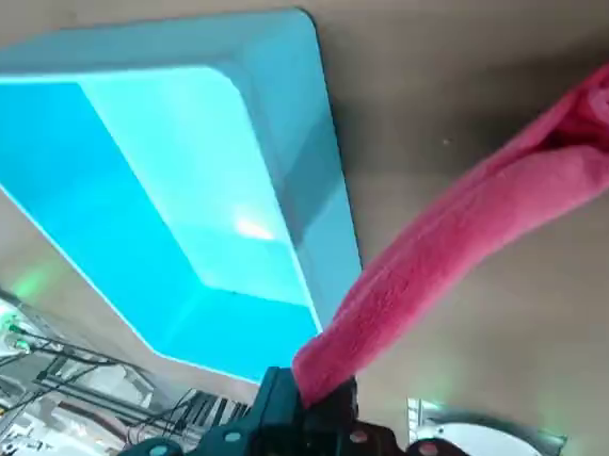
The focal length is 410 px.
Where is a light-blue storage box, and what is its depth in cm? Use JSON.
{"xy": [182, 202], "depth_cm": 40.9}
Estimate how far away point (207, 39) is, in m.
0.20
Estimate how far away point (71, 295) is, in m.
0.73
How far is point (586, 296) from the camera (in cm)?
31.7
